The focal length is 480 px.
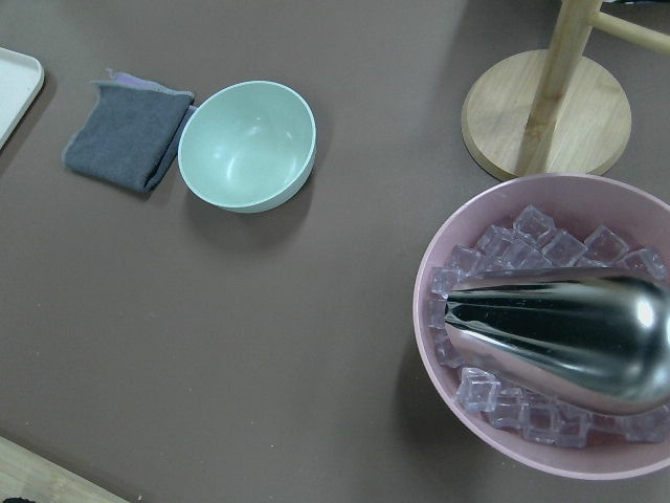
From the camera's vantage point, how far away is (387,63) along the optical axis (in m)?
0.514

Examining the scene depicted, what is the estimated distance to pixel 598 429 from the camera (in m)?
0.322

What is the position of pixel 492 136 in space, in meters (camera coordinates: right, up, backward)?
(0.145, 0.105, -0.448)

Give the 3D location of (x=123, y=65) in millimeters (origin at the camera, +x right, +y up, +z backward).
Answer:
(-259, 224, -588)

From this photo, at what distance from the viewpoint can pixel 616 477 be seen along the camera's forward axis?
0.275 metres

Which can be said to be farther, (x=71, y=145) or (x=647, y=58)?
(x=71, y=145)

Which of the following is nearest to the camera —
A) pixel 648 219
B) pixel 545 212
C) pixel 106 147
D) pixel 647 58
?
pixel 648 219

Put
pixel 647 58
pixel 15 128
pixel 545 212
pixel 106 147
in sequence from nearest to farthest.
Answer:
pixel 545 212, pixel 647 58, pixel 106 147, pixel 15 128

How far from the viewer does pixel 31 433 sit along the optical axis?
0.450m

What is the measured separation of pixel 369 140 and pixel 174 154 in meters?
0.212

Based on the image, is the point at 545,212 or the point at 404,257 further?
the point at 404,257

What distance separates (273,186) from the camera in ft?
1.581

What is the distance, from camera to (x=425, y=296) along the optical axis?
0.345 metres

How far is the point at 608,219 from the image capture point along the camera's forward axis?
13.71 inches

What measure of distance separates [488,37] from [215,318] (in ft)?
1.297

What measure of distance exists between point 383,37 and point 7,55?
49.1 centimetres

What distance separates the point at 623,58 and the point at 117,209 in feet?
1.743

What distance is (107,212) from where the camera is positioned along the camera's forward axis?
1.703 feet

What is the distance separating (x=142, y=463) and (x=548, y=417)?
33.4 cm

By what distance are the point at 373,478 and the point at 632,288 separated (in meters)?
0.236

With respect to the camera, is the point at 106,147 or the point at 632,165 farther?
the point at 106,147

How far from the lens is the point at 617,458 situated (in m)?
0.298

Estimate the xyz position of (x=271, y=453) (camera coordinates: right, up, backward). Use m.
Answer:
(-0.054, -0.170, -0.404)
